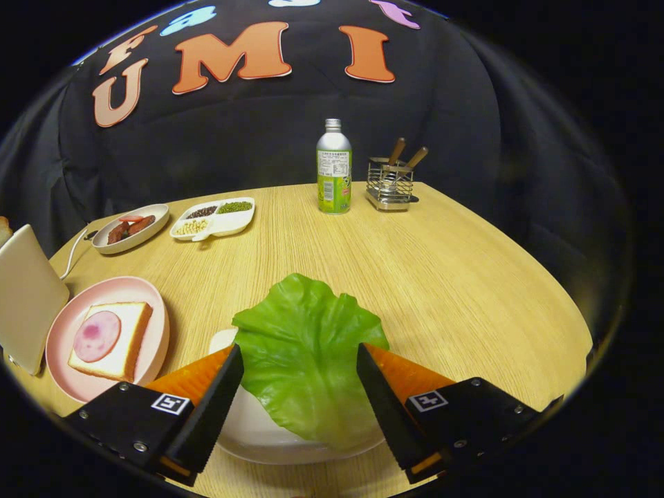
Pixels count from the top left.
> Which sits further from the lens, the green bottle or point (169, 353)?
green bottle
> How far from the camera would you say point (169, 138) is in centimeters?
52.1
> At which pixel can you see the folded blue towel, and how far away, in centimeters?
no folded blue towel visible
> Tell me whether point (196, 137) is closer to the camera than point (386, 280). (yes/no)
no
